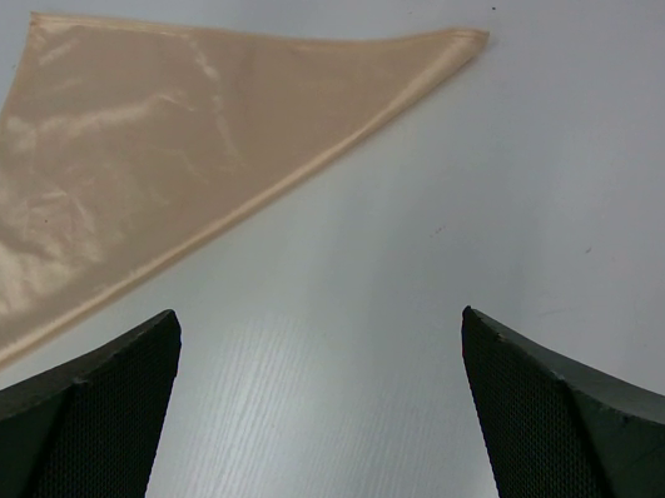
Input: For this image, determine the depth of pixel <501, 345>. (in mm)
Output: 117
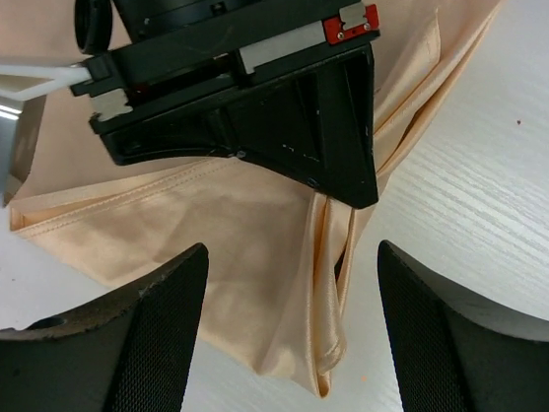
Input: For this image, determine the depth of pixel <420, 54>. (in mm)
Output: 185
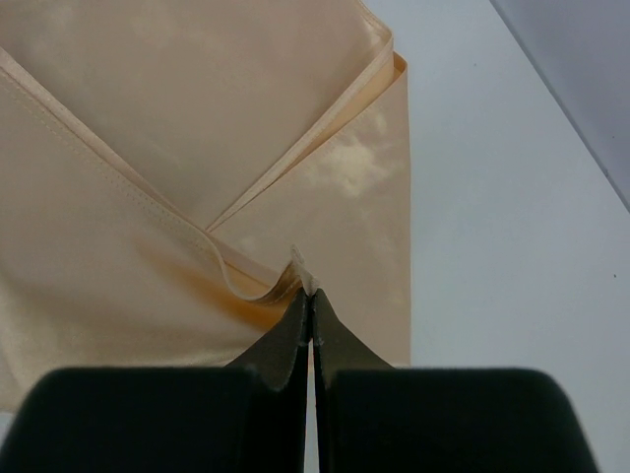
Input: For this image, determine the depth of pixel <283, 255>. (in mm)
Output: 246
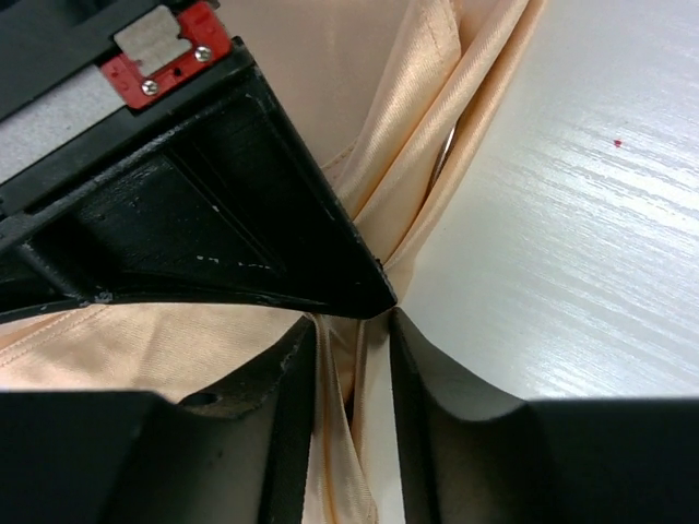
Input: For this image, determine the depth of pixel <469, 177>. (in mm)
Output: 140
